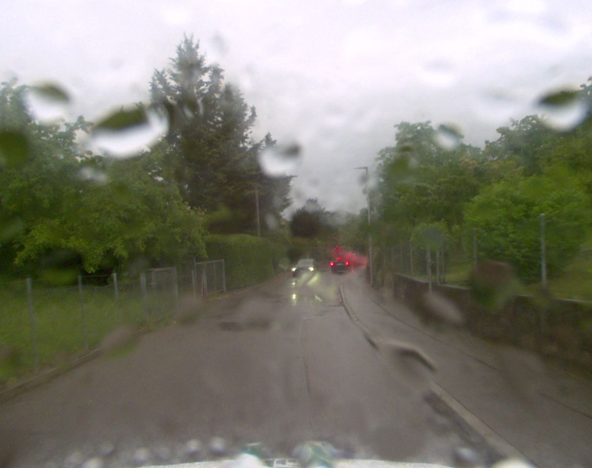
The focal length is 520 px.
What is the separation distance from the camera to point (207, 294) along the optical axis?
19.2 metres

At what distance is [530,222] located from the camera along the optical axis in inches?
370

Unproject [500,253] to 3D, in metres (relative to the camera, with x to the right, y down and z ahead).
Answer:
(3.73, 0.36, 9.62)

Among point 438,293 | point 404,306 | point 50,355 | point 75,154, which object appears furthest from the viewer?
point 75,154

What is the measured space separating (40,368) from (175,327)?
4947 millimetres

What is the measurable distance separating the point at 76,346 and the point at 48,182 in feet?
35.0

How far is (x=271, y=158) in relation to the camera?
4459 centimetres

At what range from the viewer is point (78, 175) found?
17.4 m

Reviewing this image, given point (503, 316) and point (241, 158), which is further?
point (241, 158)

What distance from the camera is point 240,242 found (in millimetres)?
25196

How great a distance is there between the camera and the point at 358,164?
26.2 meters

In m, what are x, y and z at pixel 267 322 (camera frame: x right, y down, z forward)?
(-0.72, 2.15, 12.59)

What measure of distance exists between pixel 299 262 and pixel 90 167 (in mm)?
28272

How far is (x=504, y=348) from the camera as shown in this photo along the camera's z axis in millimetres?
7731

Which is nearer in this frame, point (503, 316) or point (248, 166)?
point (503, 316)

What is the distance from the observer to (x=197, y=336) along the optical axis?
33.2ft

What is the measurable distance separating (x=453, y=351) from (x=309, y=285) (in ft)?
69.0

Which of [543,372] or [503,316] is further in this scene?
[503,316]

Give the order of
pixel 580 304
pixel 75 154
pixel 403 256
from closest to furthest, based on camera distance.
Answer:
pixel 580 304 → pixel 75 154 → pixel 403 256

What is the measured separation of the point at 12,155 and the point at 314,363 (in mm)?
14649

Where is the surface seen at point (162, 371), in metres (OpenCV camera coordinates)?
(-1.87, 1.91, 7.09)

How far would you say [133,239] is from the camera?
17.5 meters

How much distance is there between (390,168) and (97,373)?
143ft
